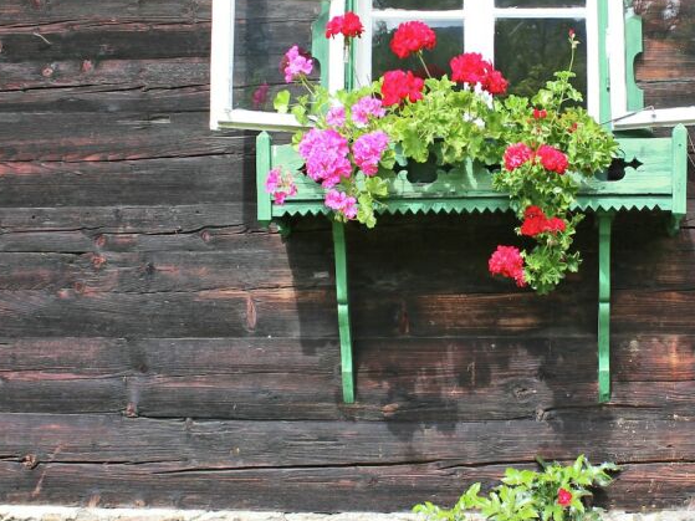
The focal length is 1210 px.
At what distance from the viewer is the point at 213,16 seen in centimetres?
371

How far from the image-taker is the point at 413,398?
3.82 metres

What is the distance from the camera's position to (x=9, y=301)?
13.4 ft

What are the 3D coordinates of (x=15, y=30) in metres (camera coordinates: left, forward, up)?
(1.11, 4.13, 0.77)

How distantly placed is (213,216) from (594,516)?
1.51 meters

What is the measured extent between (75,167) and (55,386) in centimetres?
71

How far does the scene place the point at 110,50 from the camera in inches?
160

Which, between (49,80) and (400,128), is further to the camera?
(49,80)

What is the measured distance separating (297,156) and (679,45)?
1198 millimetres

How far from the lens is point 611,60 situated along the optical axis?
3.62 m

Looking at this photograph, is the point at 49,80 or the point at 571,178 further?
the point at 49,80

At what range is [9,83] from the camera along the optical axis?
4.13 m

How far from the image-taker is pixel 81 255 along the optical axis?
4.05 meters

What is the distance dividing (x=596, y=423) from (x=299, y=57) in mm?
1439

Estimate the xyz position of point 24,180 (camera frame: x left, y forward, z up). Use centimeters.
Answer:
(106, 410, 27)

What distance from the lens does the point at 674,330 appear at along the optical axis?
146 inches

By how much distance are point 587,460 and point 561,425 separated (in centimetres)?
13

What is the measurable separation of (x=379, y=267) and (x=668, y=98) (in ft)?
3.42

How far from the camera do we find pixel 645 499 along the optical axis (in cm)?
371

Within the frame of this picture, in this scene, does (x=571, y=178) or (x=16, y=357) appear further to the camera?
(x=16, y=357)

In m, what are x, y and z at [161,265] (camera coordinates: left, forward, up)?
(0.60, 3.99, -0.01)
